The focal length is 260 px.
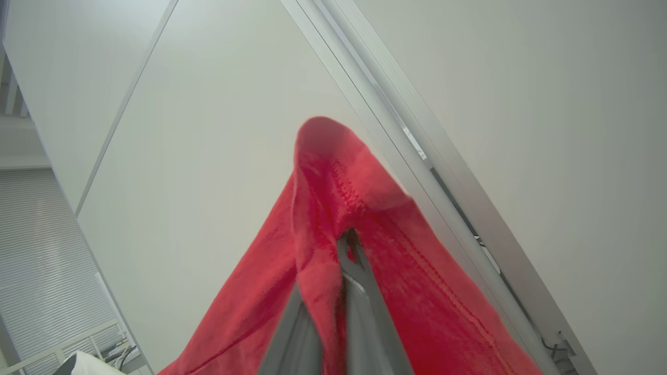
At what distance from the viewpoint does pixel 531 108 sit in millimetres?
212

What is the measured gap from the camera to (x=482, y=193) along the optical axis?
0.778 feet

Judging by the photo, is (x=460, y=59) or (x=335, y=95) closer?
(x=460, y=59)

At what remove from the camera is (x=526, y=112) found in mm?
214

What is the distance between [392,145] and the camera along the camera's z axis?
0.838 ft

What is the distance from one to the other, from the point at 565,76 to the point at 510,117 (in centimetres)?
4.7

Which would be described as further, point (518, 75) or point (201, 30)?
point (201, 30)

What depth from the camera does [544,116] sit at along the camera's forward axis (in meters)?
0.21

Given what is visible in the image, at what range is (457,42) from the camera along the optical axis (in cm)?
22.2

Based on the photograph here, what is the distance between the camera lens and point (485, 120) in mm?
226

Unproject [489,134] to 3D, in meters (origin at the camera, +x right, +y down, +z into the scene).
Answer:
(0.140, -0.066, 0.228)

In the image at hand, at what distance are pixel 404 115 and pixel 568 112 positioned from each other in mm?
133

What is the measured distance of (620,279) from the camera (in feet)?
0.70

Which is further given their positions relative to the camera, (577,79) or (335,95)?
(335,95)

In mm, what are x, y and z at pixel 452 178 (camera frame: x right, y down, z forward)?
(114, -28, 244)
